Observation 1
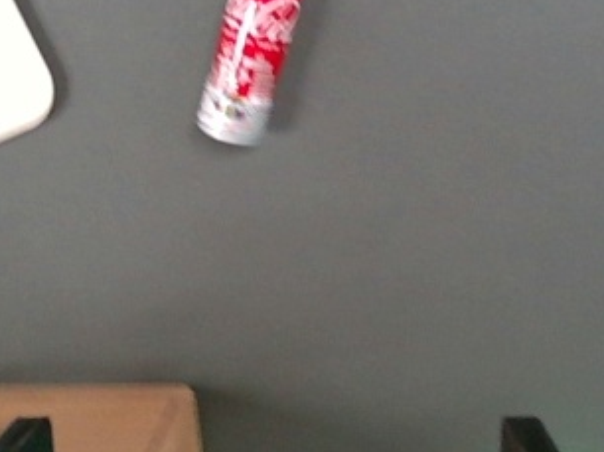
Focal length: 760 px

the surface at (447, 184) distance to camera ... 63.3 cm
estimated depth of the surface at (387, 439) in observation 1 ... 71.8 cm
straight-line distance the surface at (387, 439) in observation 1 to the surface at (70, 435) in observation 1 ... 28.2 cm
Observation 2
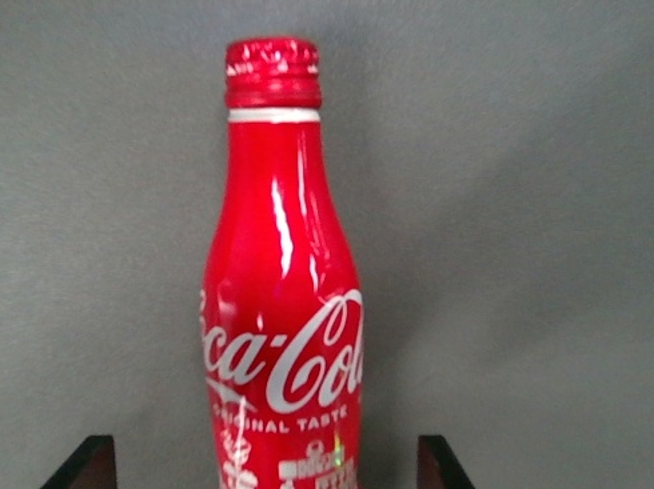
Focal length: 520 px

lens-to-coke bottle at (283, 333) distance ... 13.6 cm
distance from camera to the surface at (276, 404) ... 13.9 cm
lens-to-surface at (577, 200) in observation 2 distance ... 19.2 cm
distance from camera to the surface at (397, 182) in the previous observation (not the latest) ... 63.4 cm
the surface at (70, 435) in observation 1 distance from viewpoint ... 64.5 cm
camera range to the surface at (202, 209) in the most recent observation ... 18.2 cm
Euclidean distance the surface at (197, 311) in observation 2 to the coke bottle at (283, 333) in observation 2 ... 6.5 cm
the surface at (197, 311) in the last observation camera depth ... 18.9 cm
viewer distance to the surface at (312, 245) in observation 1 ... 65.6 cm
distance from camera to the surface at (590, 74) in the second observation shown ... 18.5 cm
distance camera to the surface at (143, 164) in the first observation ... 63.7 cm
